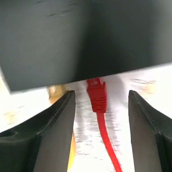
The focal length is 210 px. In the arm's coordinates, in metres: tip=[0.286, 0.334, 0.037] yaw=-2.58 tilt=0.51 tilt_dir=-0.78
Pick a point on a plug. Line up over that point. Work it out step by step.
Plug: pixel (97, 97)
Going straight down, the gripper lands at: (104, 85)
Gap right in the picture ≈ -0.005 m
Gap up in the picture ≈ -0.010 m
Picture right, in the arm's axes = (cos(yaw), sin(yaw)) = (cos(-2.58), sin(-2.58)) = (-0.846, -0.533)
Picture up, in the arm's axes = (-sin(yaw), cos(yaw)) = (0.533, -0.846)
Move = gap right × picture right + gap up × picture up = -0.005 × (-0.846, -0.533) + (-0.010) × (0.533, -0.846) = (-0.001, 0.011) m
New position = tip + move = (0.286, 0.334) + (-0.001, 0.011) = (0.285, 0.345) m
Length of the move = √((-0.001)² + 0.011²) = 0.011 m
Lined up before the move (within 0.02 m)? 0.011 < 0.02, so yes
